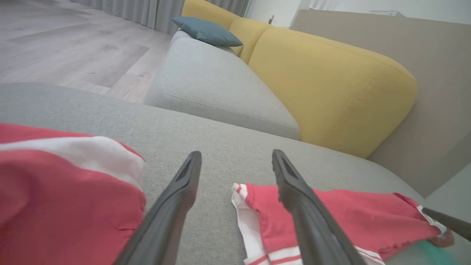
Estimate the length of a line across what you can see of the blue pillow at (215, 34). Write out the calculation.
True size ≈ 66.1 cm
Edges: (171, 19), (243, 44)
Size in pixels = √((243 − 171)² + (44 − 19)²) = 76 px
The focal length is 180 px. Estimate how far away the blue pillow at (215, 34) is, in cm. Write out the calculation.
Distance from the camera = focal length × true size ÷ size in pixels = 180 × 66.1 ÷ 76 = 156.6 cm
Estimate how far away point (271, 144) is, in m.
0.394
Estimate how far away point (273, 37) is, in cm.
119.9
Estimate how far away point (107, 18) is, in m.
2.460
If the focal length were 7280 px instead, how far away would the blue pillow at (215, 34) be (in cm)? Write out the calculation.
Distance from the camera = focal length × true size ÷ size in pixels = 7280 × 66.1 ÷ 76 = 6331.7 cm
